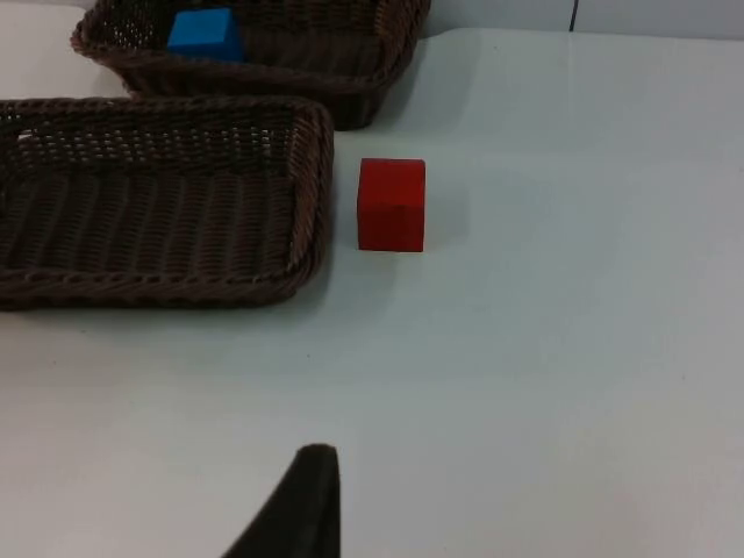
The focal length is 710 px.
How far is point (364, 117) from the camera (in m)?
0.605
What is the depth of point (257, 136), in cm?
55.6
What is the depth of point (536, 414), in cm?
43.3
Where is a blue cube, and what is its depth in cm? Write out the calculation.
Position in the image: (202, 34)
Endpoints: (170, 34), (240, 34)
Apparent size = 240 - 170 = 70 px
True size ~ 5.9 cm
Depth = focal length * true size / apparent size = 710 * 5.9 / 70 = 59.8 cm
